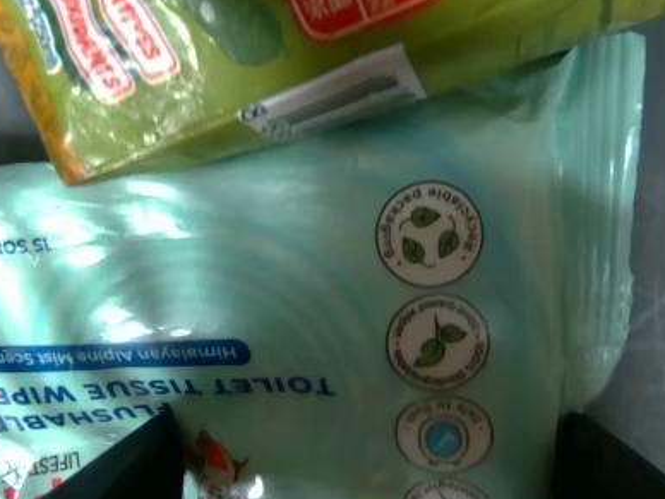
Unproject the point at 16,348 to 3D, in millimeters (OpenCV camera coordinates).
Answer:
(-49, 15, 88)

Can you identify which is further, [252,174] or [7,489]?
[7,489]

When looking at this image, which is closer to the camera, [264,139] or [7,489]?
[264,139]

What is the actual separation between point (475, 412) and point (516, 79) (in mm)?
47

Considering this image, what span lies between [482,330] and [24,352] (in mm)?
69

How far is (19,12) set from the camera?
0.197 ft

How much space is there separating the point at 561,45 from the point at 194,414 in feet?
0.241

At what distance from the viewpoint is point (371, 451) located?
8.4cm

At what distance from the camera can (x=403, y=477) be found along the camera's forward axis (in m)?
0.085

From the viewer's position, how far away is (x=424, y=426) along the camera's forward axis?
82 mm

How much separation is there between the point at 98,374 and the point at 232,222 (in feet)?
0.108

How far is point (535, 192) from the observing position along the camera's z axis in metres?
0.073

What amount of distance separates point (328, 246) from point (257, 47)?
30 millimetres

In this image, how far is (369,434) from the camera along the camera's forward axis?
83mm

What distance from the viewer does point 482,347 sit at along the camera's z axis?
7.7cm

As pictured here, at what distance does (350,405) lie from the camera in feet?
0.270

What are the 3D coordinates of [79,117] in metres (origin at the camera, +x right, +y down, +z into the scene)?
(-0.028, -0.015, 0.063)

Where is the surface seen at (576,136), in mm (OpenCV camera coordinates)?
(33, -15, 73)

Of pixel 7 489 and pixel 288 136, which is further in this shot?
pixel 7 489

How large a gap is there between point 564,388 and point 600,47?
0.048m

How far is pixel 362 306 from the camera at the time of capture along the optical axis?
0.078m
